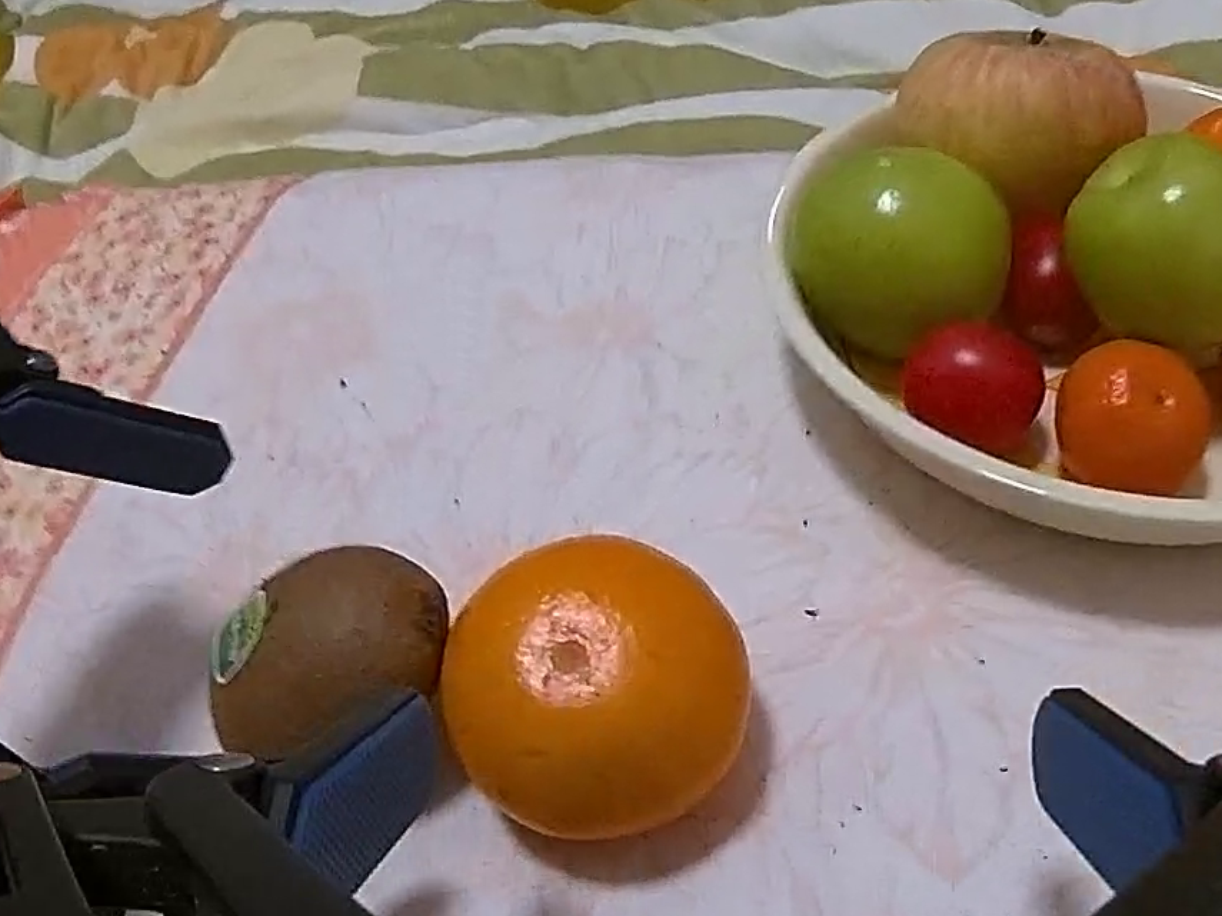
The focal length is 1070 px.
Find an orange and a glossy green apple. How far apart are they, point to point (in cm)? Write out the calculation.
Orange: at (595, 670), depth: about 18.2 cm
Glossy green apple: at (1175, 245), depth: about 22.2 cm
Difference in the image plane: about 15.0 cm
Depth difference = 22.2 - 18.2 = 4.0 cm
Straight-line distance = sqrt(difference in the image plane^2 + depth difference^2) = sqrt(15.0^2 + 4.0^2) = 15.5 cm
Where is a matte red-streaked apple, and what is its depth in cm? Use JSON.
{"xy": [1032, 109], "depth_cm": 26.1}
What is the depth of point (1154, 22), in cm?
74.1
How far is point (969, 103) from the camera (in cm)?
26.8
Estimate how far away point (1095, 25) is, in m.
0.758
